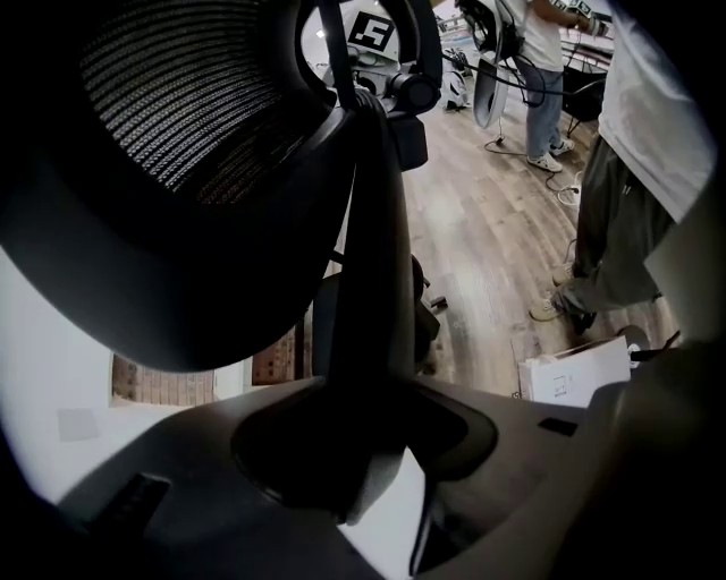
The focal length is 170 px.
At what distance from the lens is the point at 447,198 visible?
3.794 feet

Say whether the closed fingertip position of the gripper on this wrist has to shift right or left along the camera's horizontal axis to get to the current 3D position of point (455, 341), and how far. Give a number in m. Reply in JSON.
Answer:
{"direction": "right", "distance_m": 0.507}

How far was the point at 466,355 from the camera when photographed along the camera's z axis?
833 mm

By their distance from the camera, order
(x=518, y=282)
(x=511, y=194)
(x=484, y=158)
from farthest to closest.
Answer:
(x=484, y=158), (x=511, y=194), (x=518, y=282)

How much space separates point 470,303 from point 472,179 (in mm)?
986

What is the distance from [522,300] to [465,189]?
2.966 ft

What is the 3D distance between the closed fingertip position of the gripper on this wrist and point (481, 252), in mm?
1125

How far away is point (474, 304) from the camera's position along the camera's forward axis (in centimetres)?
88.3

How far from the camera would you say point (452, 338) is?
2.977ft

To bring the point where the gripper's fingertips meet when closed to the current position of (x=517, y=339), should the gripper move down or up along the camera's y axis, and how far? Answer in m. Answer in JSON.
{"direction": "down", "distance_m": 0.200}

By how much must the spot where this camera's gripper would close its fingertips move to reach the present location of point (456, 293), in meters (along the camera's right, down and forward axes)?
(0.544, -0.035, 0.851)

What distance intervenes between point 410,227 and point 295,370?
1.695 meters

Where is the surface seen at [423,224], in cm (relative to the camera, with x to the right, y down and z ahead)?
(44.7, -50.7, 122.2)

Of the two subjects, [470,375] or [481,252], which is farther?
[481,252]

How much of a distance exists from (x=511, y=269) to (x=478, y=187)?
68.8cm

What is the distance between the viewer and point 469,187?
3.519 feet

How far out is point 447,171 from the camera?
3.986 ft

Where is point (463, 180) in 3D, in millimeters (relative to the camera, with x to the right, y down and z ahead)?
(781, -881, 1113)

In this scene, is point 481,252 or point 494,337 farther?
point 481,252

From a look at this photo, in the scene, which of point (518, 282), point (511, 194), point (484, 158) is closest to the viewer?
point (518, 282)

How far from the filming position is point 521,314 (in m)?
0.720

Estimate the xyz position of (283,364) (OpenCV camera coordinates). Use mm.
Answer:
(-790, 708, 1478)

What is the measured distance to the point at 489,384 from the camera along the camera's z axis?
71.7 centimetres

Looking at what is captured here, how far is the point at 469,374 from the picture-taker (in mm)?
795

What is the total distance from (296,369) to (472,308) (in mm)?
1616

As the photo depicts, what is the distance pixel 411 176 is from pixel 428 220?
61.4 centimetres

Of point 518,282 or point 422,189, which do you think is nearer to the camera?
point 518,282
